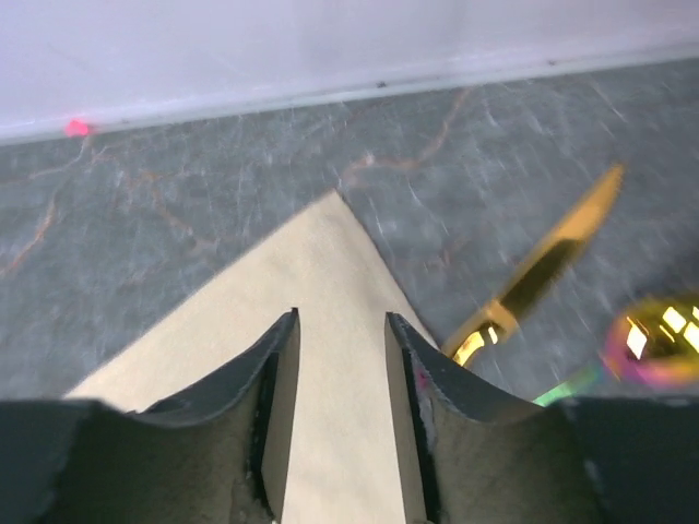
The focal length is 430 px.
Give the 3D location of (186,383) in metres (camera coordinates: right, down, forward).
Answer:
(-0.116, 0.087, 0.306)

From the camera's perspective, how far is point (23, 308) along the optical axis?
358mm

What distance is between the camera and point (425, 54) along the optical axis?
10.45 inches

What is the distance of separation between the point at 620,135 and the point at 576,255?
7.3 cm

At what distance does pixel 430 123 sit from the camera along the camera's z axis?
273mm

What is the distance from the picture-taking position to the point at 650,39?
242mm

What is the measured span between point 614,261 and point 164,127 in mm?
326

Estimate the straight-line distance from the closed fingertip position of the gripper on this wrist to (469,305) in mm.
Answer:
130

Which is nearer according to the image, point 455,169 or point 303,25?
point 303,25

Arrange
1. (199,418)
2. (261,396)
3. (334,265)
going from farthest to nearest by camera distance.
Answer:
(334,265) → (261,396) → (199,418)

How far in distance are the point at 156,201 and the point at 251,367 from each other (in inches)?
10.78

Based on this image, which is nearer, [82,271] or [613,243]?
[613,243]

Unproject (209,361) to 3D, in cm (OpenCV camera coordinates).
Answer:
(-9.8, 7.0, 30.2)

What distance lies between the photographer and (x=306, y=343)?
11.14 inches

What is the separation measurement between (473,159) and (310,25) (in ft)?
0.41

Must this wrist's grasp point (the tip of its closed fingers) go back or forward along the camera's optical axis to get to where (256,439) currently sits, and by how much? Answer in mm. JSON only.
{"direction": "back", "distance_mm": 71}

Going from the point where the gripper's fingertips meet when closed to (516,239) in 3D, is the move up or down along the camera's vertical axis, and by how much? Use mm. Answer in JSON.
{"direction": "up", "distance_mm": 35}

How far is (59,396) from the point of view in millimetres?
338

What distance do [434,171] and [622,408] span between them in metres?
0.25

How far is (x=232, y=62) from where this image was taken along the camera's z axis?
10.89 inches

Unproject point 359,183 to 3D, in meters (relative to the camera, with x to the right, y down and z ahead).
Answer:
(0.008, -0.052, 0.283)

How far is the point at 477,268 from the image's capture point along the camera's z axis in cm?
25.7

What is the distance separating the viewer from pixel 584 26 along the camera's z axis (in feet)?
0.78

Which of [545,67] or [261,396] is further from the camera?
[545,67]

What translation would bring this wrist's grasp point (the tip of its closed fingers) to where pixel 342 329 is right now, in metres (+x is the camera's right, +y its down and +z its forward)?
(-0.001, 0.022, 0.128)

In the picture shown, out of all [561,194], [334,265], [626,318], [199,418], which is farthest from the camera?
[334,265]

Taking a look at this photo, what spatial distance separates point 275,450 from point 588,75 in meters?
0.27
